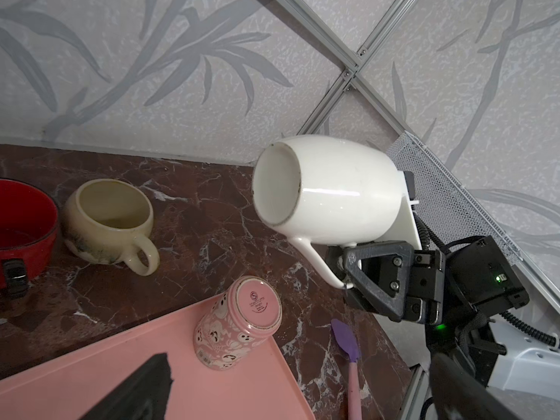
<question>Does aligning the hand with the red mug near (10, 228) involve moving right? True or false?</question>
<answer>false</answer>
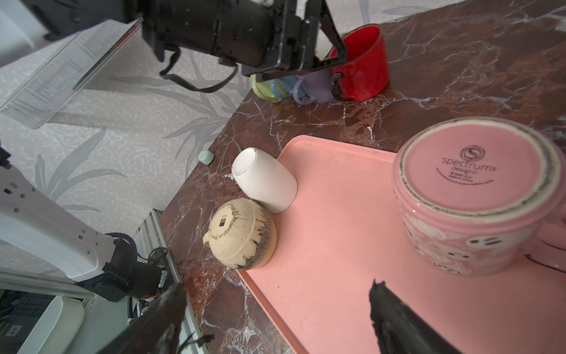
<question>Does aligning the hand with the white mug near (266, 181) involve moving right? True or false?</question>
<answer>false</answer>
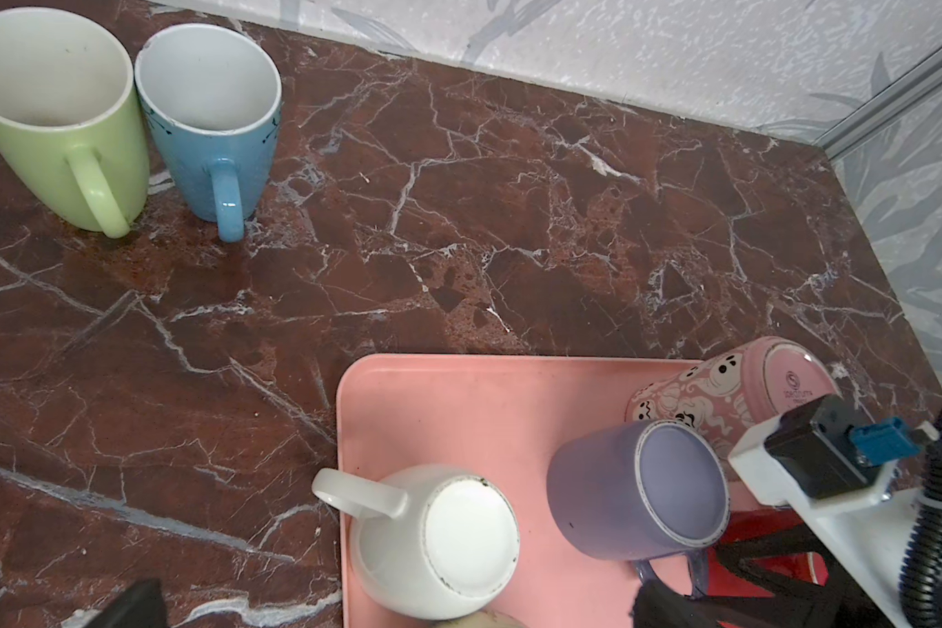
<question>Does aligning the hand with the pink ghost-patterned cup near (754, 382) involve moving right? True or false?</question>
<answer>true</answer>
